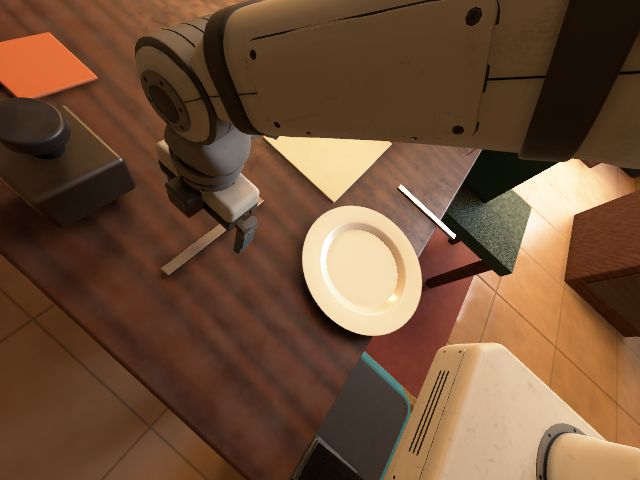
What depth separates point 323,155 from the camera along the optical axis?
636 millimetres

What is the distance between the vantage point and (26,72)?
46.3 centimetres

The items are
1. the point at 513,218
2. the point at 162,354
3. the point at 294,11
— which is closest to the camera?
the point at 294,11

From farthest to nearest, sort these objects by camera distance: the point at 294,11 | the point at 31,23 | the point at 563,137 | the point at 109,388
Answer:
the point at 109,388 → the point at 31,23 → the point at 294,11 → the point at 563,137

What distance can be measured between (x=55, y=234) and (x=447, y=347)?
653 mm

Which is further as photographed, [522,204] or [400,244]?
[522,204]

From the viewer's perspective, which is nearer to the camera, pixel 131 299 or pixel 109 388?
pixel 131 299

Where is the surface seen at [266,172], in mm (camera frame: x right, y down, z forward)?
(-116, -146, 570)

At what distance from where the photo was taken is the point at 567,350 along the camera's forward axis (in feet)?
5.88

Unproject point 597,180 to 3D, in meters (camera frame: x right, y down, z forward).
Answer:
(3.195, -0.685, 3.026)

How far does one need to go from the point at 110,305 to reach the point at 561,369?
240.8 cm

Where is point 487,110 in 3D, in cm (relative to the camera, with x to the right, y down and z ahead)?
(5.8, -4.5, 9.2)

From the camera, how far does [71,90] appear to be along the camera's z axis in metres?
0.49

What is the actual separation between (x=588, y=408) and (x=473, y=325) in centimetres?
94.6

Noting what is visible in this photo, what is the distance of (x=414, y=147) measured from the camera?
0.79 meters

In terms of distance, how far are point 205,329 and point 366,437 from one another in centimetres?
78.9

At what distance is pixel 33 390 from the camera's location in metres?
0.85

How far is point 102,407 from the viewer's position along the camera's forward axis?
89.1 cm

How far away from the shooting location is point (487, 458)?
1.108 feet

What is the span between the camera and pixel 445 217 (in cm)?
114.4

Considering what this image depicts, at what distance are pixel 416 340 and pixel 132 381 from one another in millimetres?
1268

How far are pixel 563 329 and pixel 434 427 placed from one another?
220.3 cm

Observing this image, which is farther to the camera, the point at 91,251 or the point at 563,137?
the point at 91,251
